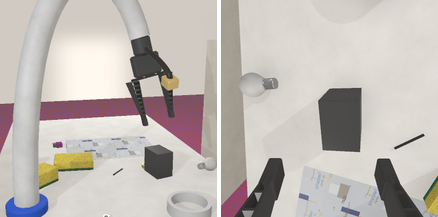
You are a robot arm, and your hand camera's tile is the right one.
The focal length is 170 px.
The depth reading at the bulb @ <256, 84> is 25 centimeters.
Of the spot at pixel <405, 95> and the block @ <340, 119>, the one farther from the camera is the spot at pixel <405, 95>.
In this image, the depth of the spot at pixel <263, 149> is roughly 33 centimeters.
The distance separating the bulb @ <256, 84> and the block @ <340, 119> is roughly 14 centimeters.
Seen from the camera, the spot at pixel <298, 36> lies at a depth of 25 centimeters.
